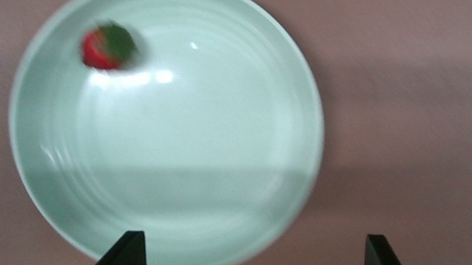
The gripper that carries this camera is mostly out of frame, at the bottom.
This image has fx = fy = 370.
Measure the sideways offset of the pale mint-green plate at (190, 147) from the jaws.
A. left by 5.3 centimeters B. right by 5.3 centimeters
A
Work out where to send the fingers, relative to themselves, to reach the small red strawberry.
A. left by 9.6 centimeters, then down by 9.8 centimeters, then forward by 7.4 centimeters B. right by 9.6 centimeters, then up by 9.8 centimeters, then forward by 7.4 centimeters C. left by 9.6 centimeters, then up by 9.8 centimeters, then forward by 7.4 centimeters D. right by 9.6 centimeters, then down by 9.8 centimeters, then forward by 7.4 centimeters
C
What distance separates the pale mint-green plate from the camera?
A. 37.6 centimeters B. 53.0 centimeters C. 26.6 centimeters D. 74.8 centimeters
C
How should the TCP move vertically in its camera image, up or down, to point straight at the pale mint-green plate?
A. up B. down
A
